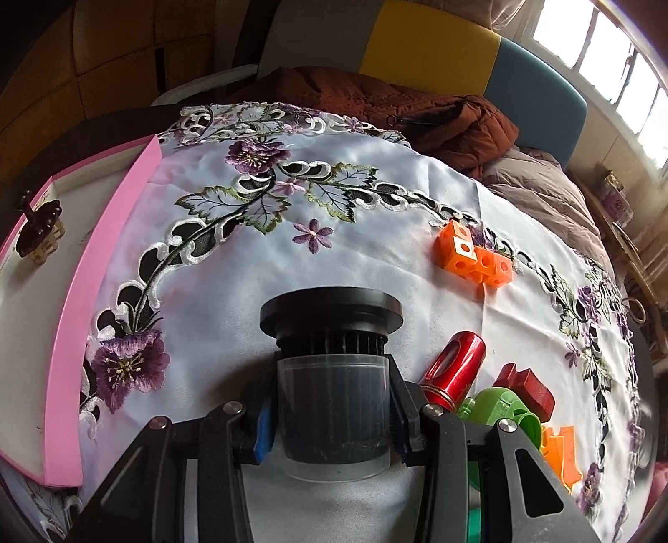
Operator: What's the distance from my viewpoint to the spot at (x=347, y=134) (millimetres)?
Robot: Roughly 268mm
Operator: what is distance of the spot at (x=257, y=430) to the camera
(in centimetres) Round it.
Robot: Roughly 7cm
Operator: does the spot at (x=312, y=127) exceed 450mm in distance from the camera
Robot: No
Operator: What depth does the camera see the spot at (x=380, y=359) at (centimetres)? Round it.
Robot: Roughly 9cm
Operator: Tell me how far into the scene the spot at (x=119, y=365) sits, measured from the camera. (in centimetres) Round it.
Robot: Roughly 10cm
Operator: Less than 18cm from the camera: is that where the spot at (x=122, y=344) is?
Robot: Yes
